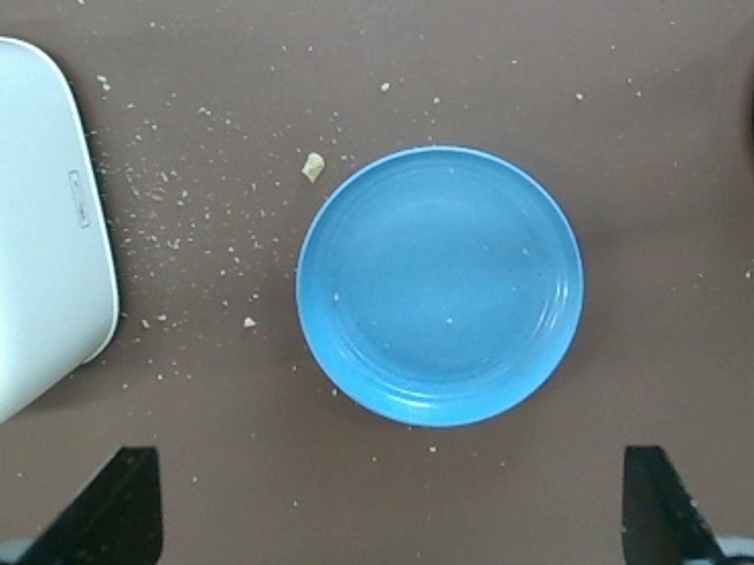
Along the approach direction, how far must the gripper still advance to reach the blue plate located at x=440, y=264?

Estimated 391 millimetres.

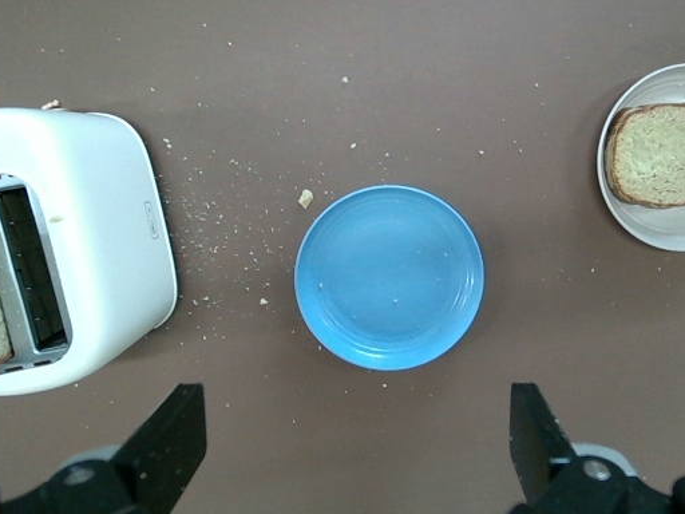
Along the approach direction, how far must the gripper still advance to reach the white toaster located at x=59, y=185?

Estimated 226 millimetres.

